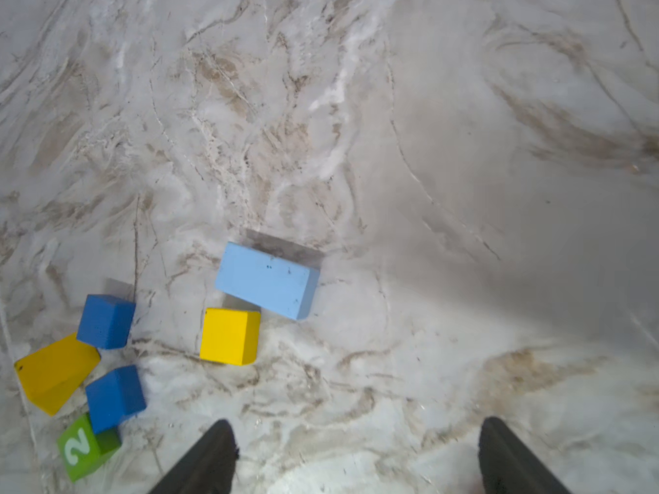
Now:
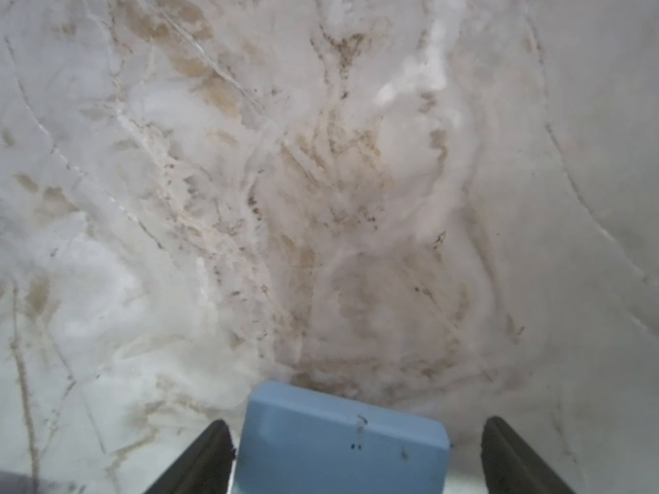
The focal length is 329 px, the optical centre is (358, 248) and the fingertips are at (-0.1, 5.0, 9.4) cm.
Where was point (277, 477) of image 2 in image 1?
[234, 280]
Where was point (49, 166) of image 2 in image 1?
[160, 140]
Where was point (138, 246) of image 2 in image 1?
[193, 178]
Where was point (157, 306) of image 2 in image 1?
[197, 207]
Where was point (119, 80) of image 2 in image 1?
[195, 100]
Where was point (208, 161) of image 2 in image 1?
[229, 138]
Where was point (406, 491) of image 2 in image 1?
[289, 289]
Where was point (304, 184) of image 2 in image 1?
[270, 150]
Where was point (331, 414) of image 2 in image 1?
[261, 253]
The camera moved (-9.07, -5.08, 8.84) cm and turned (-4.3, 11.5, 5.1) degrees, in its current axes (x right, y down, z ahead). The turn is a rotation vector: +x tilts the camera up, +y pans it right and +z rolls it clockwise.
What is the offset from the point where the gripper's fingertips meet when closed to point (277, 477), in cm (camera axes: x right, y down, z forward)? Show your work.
Match in image 1: (234, 280)
Lens distortion: small
With the camera's turn undone = (234, 280) rotated by (4.3, -11.5, -5.1) degrees = (155, 272)
Shift in y = 272 - 477 = -205 px
Pixels from centre = 272 - 248 = 24 px
Depth = (focal length · move down - pixels from centre · move ahead) / shift = (329 · (-5.08) - 24 · 8.84) / (-205) = (-1671.32 - 212.16) / (-205) = -1883.48 / (-205) = 9.2 cm
Right of the camera ≈ -2.3 cm
Down from the camera ≈ 6.0 cm
Offset = (right, down, depth) - fingertips = (-2.3, 6.0, 9.2) - (-0.1, 5.0, 9.4) = (-2.2, 1.0, -0.2) cm
Between the fingers? maybe
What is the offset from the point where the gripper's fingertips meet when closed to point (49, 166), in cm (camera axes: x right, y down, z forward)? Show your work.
Match in image 1: (160, 140)
Lens distortion: small, but non-square pixels can throw off triangulation
Depth by eye ≈ 12.3 cm
Right of the camera ≈ -11.5 cm
Down from the camera ≈ -2.9 cm
Offset = (right, down, depth) - fingertips = (-11.5, -2.9, 12.3) - (-0.1, 5.0, 9.4) = (-11.4, -7.9, 2.9) cm
Between the fingers? no
